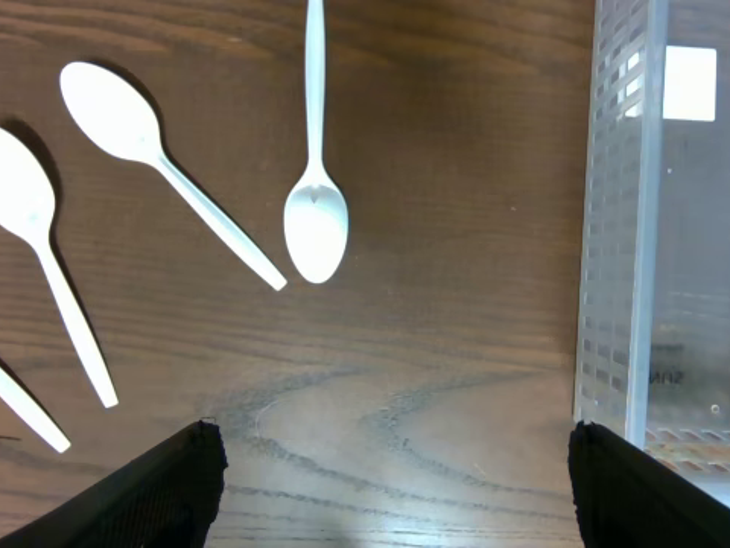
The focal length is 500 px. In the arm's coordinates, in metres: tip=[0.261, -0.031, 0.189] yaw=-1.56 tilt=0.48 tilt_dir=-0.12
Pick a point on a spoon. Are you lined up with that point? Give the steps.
Spoon: at (111, 113)
Going straight down, the gripper lands at: (366, 338)
Gap right in the image ≈ -0.149 m
Gap up in the image ≈ 0.129 m
Image right, in the arm's axes = (cos(yaw), sin(yaw)) = (cos(-1.56), sin(-1.56)) = (0.011, -1.000)
Image up, in the arm's axes = (-sin(yaw), cos(yaw)) = (1.000, 0.011)
Move = gap right × image right + gap up × image up = -0.149 × (0.011, -1.000) + 0.129 × (1.000, 0.011) = (0.127, 0.150) m
Goal = tip + move = (0.261, -0.031) + (0.127, 0.150) = (0.388, 0.119) m
Distance to move = √(0.127² + 0.150²) = 0.197 m
Lined up (within 0.02 m)? 0.197 ≥ 0.02, so no
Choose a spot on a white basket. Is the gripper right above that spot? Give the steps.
White basket: at (727, 341)
Going straight down, the gripper lands at: (366, 338)
Gap right in the image ≈ 0.225 m
Gap up in the image ≈ -0.002 m
Image right, in the arm's axes = (cos(yaw), sin(yaw)) = (cos(-1.56), sin(-1.56)) = (0.011, -1.000)
Image up, in the arm's axes = (-sin(yaw), cos(yaw)) = (1.000, 0.011)
Move = gap right × image right + gap up × image up = 0.225 × (0.011, -1.000) + (-0.002) × (1.000, 0.011) = (0.000, -0.225) m
Goal = tip + move = (0.261, -0.031) + (0.000, -0.225) = (0.261, -0.256) m
Distance to move = √(0.000² + (-0.225)²) = 0.225 m
Lined up (within 0.02 m)? 0.225 ≥ 0.02, so no
